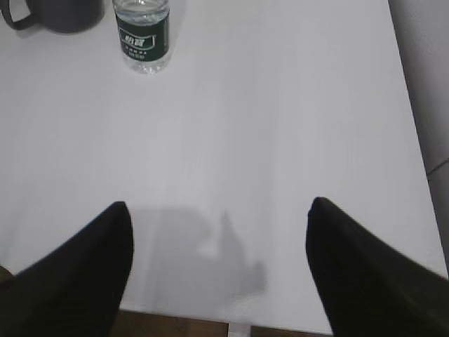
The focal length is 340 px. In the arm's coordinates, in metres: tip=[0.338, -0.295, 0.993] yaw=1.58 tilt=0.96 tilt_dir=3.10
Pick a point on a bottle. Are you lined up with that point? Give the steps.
Bottle: pixel (142, 19)
Spot straight below the gripper: (204, 303)
Gap right in the image ≈ -0.065 m
Gap up in the image ≈ 0.249 m
Image right, in the arm's axes = (cos(yaw), sin(yaw)) = (cos(1.58), sin(1.58)) = (-0.009, 1.000)
Image up, in the arm's axes = (-sin(yaw), cos(yaw)) = (-1.000, -0.009)
Move = gap right * image right + gap up * image up = -0.065 * (-0.009, 1.000) + 0.249 * (-1.000, -0.009) = (-0.248, -0.067) m
Goal = tip + move = (0.338, -0.295) + (-0.248, -0.067) = (0.090, -0.362) m
Length of the move = sqrt((-0.248)^2 + (-0.067)^2) = 0.257 m
Lined up (within 0.02 m)? 0.257 >= 0.02, so no
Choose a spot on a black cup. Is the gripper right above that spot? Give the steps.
Black cup: pixel (66, 17)
Spot straight below the gripper: (204, 303)
Gap right in the image ≈ -0.162 m
Gap up in the image ≈ 0.303 m
Image right, in the arm's axes = (cos(yaw), sin(yaw)) = (cos(1.58), sin(1.58)) = (-0.009, 1.000)
Image up, in the arm's axes = (-sin(yaw), cos(yaw)) = (-1.000, -0.009)
Move = gap right * image right + gap up * image up = -0.162 * (-0.009, 1.000) + 0.303 * (-1.000, -0.009) = (-0.302, -0.165) m
Goal = tip + move = (0.338, -0.295) + (-0.302, -0.165) = (0.036, -0.460) m
Length of the move = sqrt((-0.302)^2 + (-0.165)^2) = 0.344 m
Lined up (within 0.02 m)? 0.344 >= 0.02, so no
